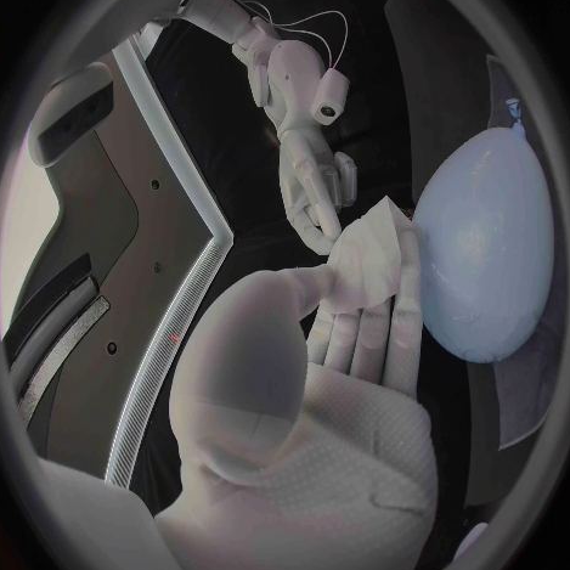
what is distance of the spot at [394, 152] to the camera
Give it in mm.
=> Looks like 787 millimeters.
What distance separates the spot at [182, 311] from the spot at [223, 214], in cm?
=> Approximately 83.5 centimeters.
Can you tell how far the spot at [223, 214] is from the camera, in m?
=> Around 1.521 meters.
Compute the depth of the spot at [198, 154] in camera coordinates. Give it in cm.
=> Around 116.9 centimeters.
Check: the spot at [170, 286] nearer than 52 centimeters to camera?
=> no
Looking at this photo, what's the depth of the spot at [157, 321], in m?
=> Around 1.070 meters.
